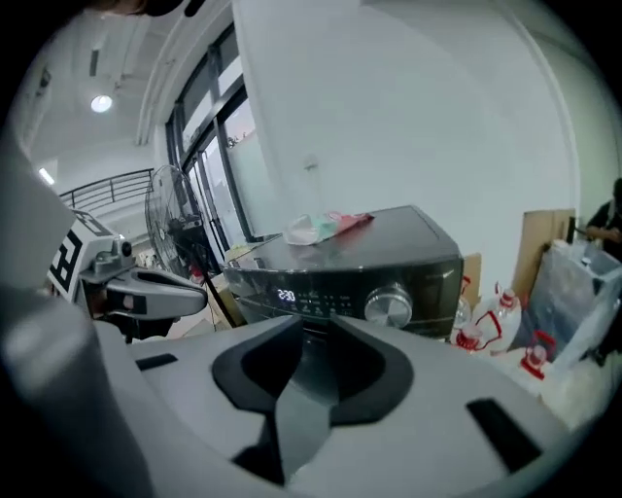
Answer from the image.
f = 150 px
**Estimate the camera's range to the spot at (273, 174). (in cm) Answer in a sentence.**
The distance between the camera and the spot at (273, 174) comes out to 104.3 cm.

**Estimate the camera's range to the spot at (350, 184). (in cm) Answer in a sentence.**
The distance between the camera and the spot at (350, 184) comes out to 84.8 cm.

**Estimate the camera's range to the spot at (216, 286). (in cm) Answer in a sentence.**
The distance between the camera and the spot at (216, 286) comes out to 117.9 cm.

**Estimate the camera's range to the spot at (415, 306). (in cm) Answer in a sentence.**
The distance between the camera and the spot at (415, 306) comes out to 17.2 cm.

